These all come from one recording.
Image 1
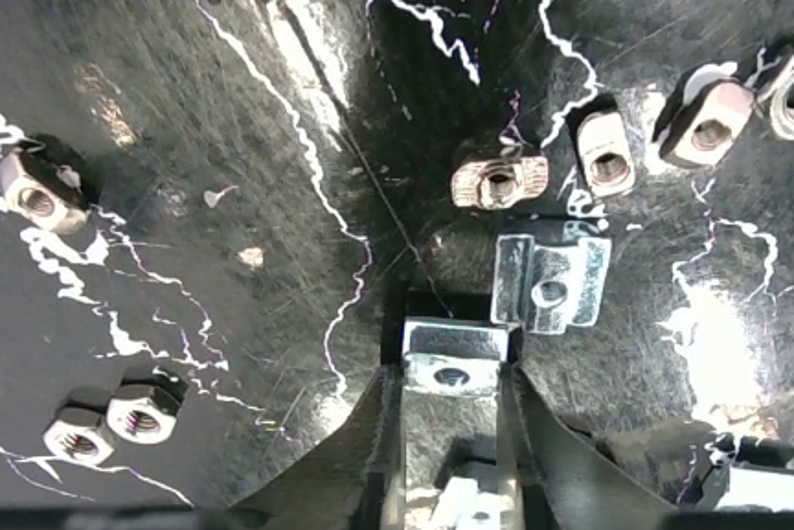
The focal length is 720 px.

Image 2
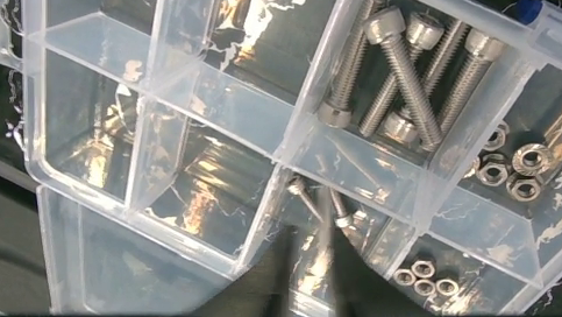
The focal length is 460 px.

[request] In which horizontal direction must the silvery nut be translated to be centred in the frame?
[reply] Left.
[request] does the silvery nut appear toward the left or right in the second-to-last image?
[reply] Left.
